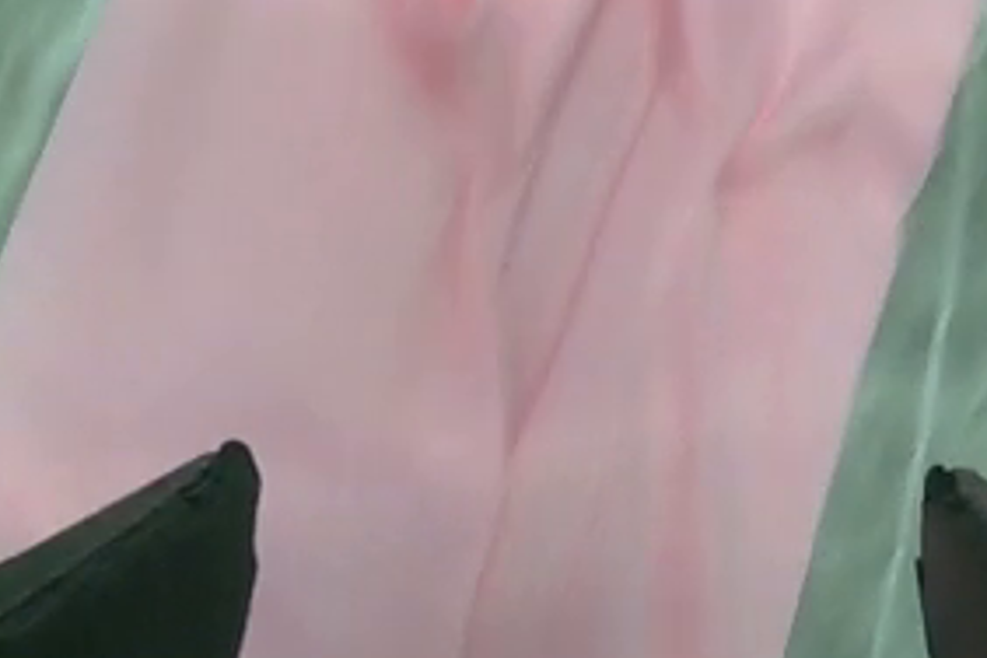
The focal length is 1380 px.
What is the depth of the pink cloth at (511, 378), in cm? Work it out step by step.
Physical size ≈ 22.5 cm
Opposite edges: (16, 227), (829, 476)
Size in pixels = sqrt((829 - 16)^2 + (476 - 227)^2) = 850 px
Depth = focal length * physical size / size in pixels = 1380 * 22.5 / 850 = 36.5 cm
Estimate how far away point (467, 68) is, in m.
0.361
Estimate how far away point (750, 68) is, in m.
0.401
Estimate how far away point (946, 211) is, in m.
0.428
